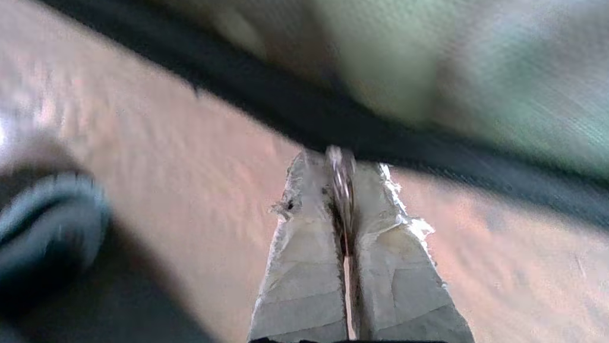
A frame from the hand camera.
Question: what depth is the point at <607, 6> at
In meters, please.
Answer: Roughly 0.172 m from the viewpoint.

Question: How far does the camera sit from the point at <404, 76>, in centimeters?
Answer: Estimated at 22.7 cm.

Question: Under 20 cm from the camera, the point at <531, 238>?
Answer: no

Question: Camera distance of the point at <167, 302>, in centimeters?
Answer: It's 43.6 cm away.

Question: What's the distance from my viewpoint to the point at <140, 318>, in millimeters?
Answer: The depth is 399 mm.

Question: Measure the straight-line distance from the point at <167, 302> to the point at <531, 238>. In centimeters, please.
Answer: Looks like 37.6 cm.

